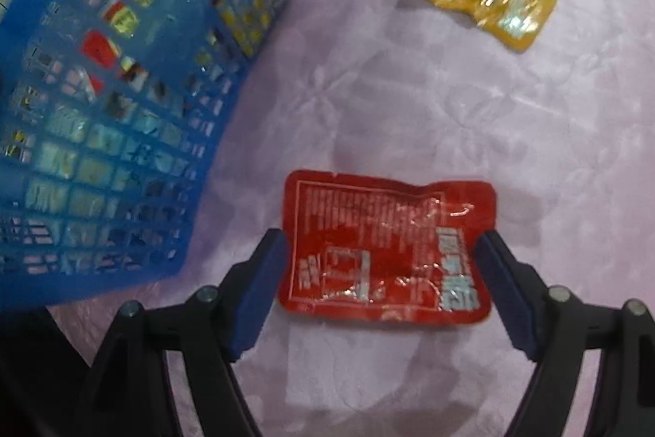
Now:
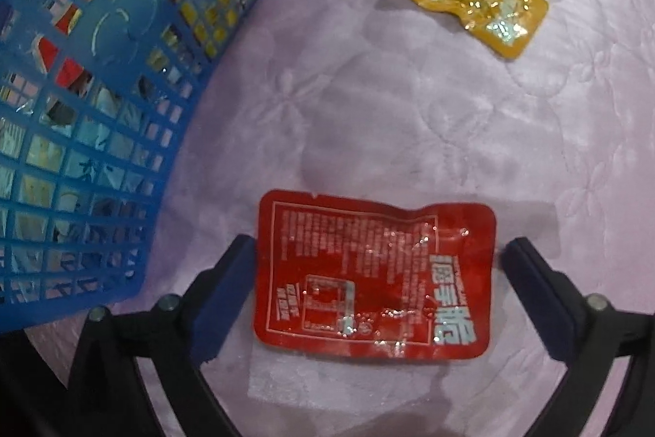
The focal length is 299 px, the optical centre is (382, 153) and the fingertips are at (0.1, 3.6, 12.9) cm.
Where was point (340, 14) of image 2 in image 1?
[363, 15]
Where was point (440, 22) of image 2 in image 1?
[455, 19]
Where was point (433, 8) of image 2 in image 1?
[448, 6]
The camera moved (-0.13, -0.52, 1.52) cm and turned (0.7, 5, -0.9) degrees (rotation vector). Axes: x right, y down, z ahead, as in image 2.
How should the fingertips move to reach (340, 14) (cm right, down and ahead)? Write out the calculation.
Same point in image 1: (363, 15)
Lens distortion: small
With the camera's turn undone = (363, 15) rotated by (-0.7, -5, 0.9) degrees = (339, 18)
Disparity in y = 18 - 14 = 4 px, too small to triangulate
Depth ≈ 13.4 cm
Right of the camera ≈ -2.1 cm
Down from the camera ≈ -6.8 cm
From the fingertips = (right, down, depth) - fingertips = (-2.1, -6.8, 13.4) - (0.1, 3.6, 12.9) = (-2.2, -10.4, 0.5) cm
If I closed now, would that point be between the fingertips? no
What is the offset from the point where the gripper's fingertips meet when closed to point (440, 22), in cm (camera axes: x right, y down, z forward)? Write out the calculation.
Same point in image 1: (455, 19)
Lens distortion: too large to triangulate
Depth ≈ 13.5 cm
Right of the camera ≈ 2.8 cm
Down from the camera ≈ -6.4 cm
From the fingertips = (right, down, depth) - fingertips = (2.8, -6.4, 13.5) - (0.1, 3.6, 12.9) = (2.7, -10.0, 0.6) cm
If I closed now, would that point be between the fingertips? no
